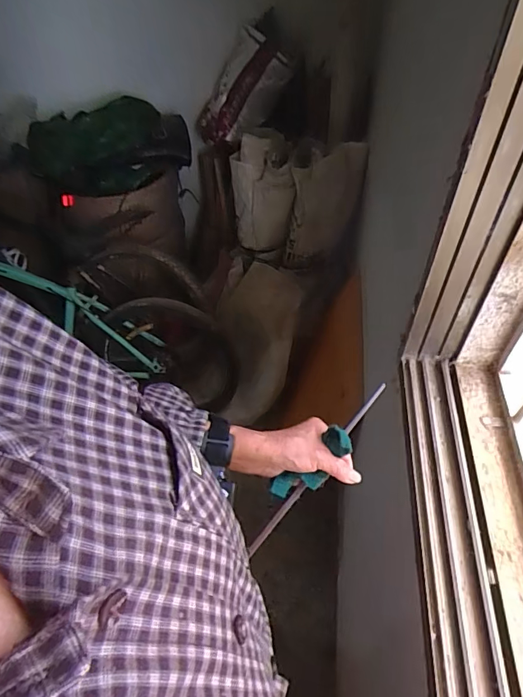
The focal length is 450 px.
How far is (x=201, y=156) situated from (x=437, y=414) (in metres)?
1.618

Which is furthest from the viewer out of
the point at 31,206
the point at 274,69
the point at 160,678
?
the point at 31,206

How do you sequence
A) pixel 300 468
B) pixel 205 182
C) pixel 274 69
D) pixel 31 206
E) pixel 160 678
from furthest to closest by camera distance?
pixel 205 182 > pixel 31 206 > pixel 274 69 > pixel 300 468 > pixel 160 678

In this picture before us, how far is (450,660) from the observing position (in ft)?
1.623

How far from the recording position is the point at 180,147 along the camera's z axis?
5.785 ft

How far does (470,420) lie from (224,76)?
1596 millimetres

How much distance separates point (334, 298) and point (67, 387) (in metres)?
1.570

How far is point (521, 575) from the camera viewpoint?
57.6 centimetres

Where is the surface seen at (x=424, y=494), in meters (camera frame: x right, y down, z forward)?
(0.233, 0.209, 0.639)

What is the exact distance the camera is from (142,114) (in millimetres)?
1711

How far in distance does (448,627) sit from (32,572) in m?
0.535

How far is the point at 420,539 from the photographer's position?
1.982ft

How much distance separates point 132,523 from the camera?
0.217 metres

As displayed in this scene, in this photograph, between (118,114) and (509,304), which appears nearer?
(509,304)

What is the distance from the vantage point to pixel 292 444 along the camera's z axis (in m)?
0.479

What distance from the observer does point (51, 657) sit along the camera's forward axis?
5.01 inches

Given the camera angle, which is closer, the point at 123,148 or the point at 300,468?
the point at 300,468

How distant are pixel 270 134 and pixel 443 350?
129.9cm

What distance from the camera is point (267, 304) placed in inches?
68.99

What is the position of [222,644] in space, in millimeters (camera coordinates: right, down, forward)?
(-20, 156, 235)

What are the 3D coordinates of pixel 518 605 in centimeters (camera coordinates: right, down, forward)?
(31.6, 31.6, 54.9)

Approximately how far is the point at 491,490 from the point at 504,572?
0.377 feet
